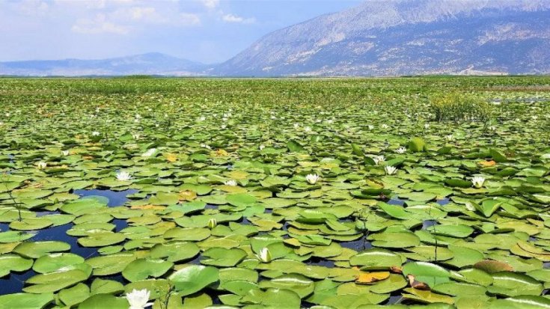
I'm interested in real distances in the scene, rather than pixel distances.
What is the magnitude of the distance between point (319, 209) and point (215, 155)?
7.21ft

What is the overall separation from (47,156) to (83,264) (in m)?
3.04

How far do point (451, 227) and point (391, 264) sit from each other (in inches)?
29.5

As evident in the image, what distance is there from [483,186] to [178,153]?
324cm

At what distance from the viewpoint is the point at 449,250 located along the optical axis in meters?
2.24

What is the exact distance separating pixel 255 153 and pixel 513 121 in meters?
5.96

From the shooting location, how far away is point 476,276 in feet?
6.34

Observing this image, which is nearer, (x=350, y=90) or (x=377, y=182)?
(x=377, y=182)

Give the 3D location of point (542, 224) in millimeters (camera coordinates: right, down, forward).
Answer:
(1754, 457, 2648)

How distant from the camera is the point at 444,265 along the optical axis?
83.7 inches

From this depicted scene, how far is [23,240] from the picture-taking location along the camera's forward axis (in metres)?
2.38

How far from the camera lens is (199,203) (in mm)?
3002

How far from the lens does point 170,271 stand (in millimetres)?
2012

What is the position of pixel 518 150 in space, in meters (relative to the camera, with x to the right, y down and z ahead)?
(3.03, -0.05, 5.02)

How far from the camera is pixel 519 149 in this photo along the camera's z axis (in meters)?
5.09

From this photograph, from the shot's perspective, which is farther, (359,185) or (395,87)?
(395,87)

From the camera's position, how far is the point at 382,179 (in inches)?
146

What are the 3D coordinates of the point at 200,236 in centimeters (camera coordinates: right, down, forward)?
(-45, 50, 244)

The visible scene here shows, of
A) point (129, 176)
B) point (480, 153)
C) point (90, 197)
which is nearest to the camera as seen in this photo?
point (90, 197)

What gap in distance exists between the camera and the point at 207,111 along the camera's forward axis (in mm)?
9969

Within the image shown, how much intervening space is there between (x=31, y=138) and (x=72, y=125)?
1.58 m

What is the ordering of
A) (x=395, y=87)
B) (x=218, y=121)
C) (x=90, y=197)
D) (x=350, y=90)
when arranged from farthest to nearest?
(x=395, y=87) > (x=350, y=90) > (x=218, y=121) > (x=90, y=197)

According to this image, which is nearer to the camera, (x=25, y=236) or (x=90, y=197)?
(x=25, y=236)
